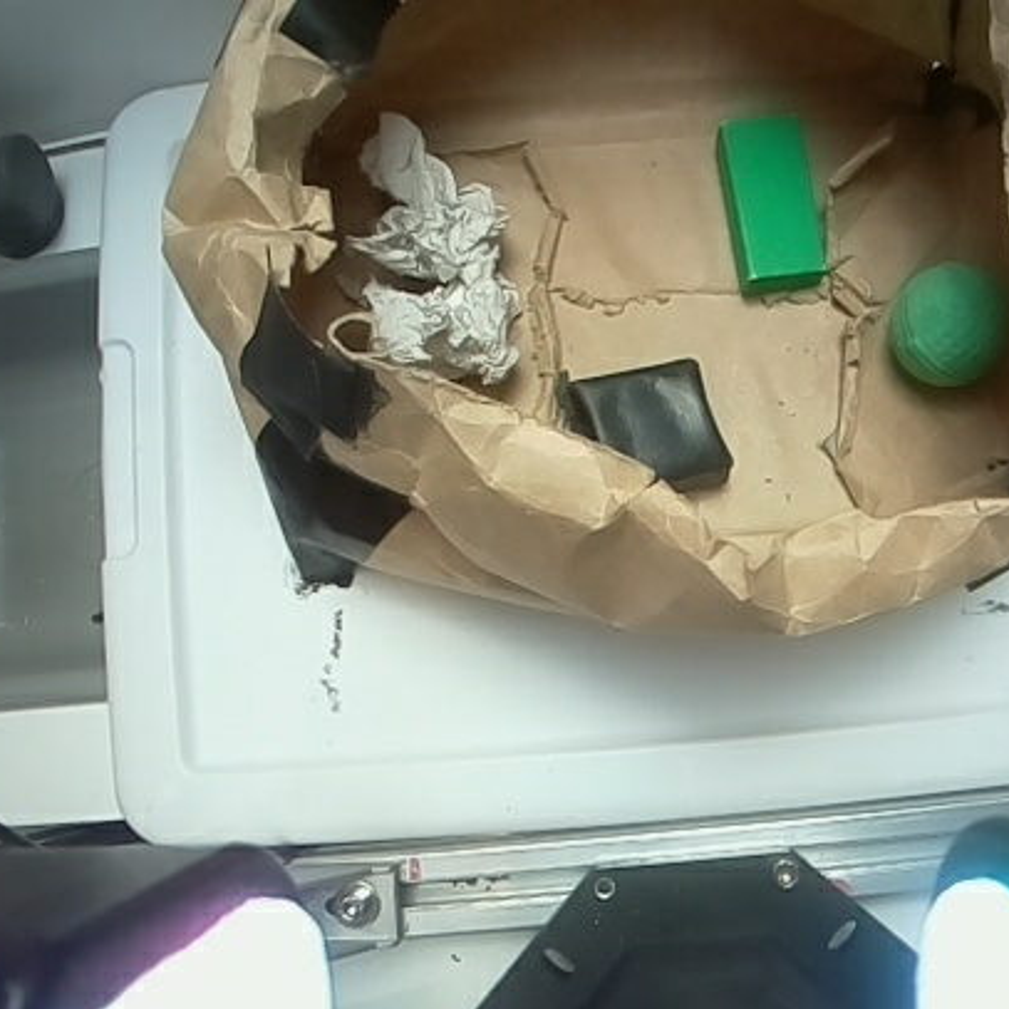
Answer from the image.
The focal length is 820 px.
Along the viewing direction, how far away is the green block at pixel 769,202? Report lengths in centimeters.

28.6 centimeters

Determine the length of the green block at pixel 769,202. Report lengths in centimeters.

6.5 centimeters

